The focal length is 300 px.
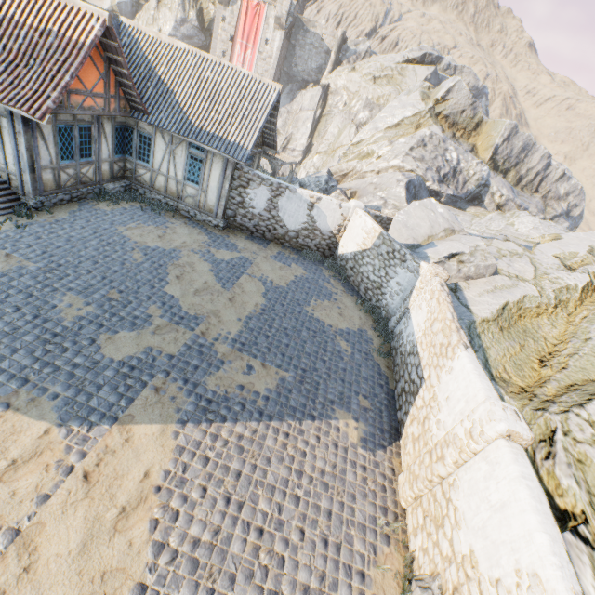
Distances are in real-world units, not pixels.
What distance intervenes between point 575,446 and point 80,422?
9.96m

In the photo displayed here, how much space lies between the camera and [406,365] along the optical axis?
375 inches

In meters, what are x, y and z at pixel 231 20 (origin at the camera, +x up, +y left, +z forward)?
(34.54, 8.19, 37.16)

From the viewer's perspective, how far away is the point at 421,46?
4134 centimetres

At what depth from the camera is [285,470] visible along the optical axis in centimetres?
640

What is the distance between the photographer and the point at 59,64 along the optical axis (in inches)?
349

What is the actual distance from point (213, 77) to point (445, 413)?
15.3 metres

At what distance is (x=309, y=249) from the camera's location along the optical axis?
15812 millimetres

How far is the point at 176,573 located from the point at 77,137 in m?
13.7

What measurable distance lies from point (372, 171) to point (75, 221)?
61.6ft

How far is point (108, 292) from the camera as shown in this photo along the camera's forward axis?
344 inches

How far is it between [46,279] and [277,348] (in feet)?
22.4

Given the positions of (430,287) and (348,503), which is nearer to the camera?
(348,503)

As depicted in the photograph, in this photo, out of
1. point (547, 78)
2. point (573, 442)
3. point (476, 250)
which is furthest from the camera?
point (547, 78)

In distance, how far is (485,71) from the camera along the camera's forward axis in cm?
5872

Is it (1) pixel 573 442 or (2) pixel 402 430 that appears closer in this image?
(1) pixel 573 442

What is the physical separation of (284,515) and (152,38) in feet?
59.5

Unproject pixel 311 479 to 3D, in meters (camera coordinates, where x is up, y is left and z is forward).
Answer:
(-3.94, -0.31, 6.45)

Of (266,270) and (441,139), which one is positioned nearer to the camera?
(266,270)

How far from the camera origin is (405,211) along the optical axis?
15.7m

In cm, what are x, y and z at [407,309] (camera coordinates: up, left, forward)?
(-44, -420, 1134)

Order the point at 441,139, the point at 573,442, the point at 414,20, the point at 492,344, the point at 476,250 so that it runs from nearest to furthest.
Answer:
the point at 573,442, the point at 492,344, the point at 476,250, the point at 441,139, the point at 414,20

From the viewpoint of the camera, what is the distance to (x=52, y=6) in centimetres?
909
